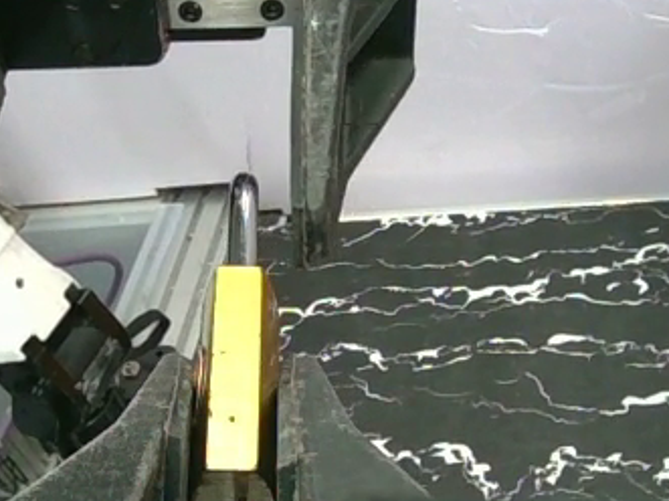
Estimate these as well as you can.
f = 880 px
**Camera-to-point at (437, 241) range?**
It's 75.7cm away.

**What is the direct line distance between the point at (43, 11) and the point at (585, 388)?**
Best guess: 50.2cm.

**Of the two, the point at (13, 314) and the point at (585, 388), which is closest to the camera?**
The closer one is the point at (13, 314).

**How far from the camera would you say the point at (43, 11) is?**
Maybe 20.3cm.

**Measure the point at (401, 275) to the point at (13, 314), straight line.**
My estimate is 32.7cm.

